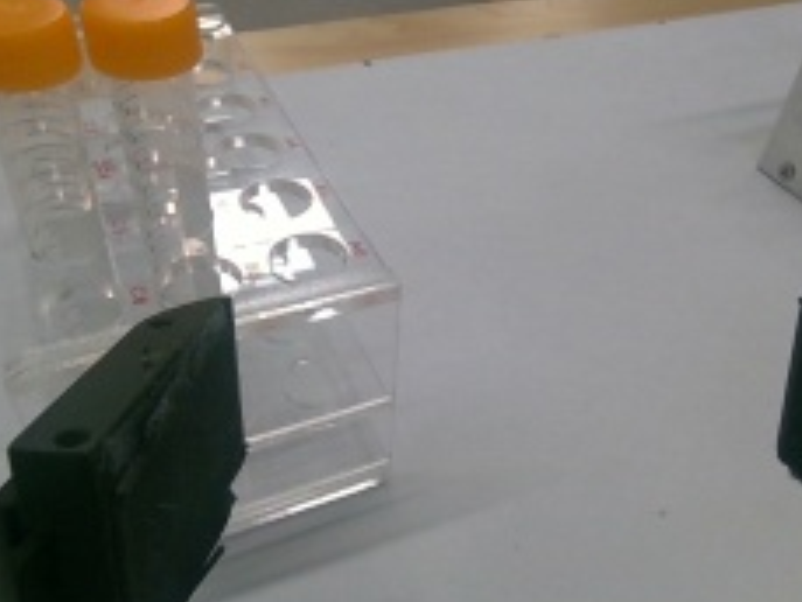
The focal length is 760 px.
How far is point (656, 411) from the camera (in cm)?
24.0
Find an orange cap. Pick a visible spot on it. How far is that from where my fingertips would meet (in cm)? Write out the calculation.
Where the fingertips would meet: at (501, 345), depth ≈ 11.2 cm
Orange cap: at (138, 12), depth ≈ 13.7 cm
Ahead = object depth − fingertip depth = 13.7 − 11.2 = 2.5 cm
Right of the fingertips ≈ -6.3 cm
Down from the fingertips ≈ -6.0 cm
Total distance = √(ahead² + right² + down²) = √(2.5² + (-6.3)² + (-6.0)²) = 9.1 cm
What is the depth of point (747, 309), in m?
0.280
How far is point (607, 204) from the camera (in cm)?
32.3
